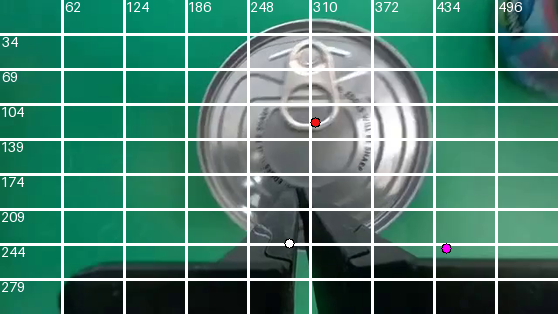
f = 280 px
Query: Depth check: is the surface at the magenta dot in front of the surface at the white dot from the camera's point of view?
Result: No.
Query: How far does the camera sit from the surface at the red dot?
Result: 12.1 centimeters.
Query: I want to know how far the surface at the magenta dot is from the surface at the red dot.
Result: 8.7 centimeters.
